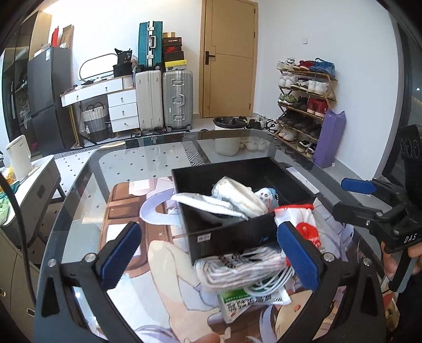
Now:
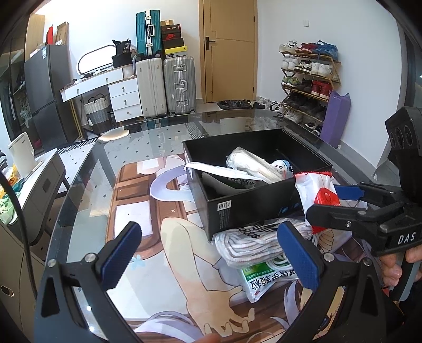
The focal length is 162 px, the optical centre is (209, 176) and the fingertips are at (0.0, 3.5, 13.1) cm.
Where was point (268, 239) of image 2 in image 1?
[243, 270]
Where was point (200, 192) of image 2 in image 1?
[183, 223]
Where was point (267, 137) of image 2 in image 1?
[255, 165]
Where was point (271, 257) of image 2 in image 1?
[247, 284]
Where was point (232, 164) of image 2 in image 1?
[217, 194]
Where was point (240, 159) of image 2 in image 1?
[224, 190]
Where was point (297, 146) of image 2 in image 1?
[284, 175]
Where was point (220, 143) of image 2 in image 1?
[208, 172]
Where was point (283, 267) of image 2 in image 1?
[259, 293]
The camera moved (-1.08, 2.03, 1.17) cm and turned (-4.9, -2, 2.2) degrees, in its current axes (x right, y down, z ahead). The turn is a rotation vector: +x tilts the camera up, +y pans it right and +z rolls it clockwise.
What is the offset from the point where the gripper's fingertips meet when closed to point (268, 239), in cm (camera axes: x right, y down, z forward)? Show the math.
In image 1: (243, 270)
Lens distortion: large, but it has little effect on this depth
Corrected for the turn = (243, 270) rotated by (4.9, 2, -2.2) degrees = (251, 252)
Parallax in x = 251 - 268 = -17 px
Pixels from centre = 251 - 209 = 42 px
Depth = (focal length * move right - pixels from centre * move ahead) / parallax = (162 * (-1.08) - 42 * 1.17) / (-17) = (-174.96 - 49.14) / (-17) = -224.1 / (-17) = 13.2 cm
Right of the camera ~ 5.3 cm
Down from the camera ~ 5.8 cm
Offset = (right, down, depth) - fingertips = (5.3, 5.8, 13.2) - (0.0, 3.5, 13.1) = (5.3, 2.3, 0.1) cm
Between the fingers? no
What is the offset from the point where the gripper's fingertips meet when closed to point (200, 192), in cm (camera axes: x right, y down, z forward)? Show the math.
In image 1: (183, 223)
Lens distortion: too large to triangulate
Depth by eye ~ 15.8 cm
Right of the camera = (x - centre x) * depth / focal length = (200 - 209) * 15.8 / 162 = -0.9 cm
Down from the camera = (y - centre y) * depth / focal length = (192 - 176) * 15.8 / 162 = 1.6 cm
Offset = (right, down, depth) - fingertips = (-0.9, 1.6, 15.8) - (0.0, 3.5, 13.1) = (-0.9, -1.9, 2.7) cm
Between the fingers? no
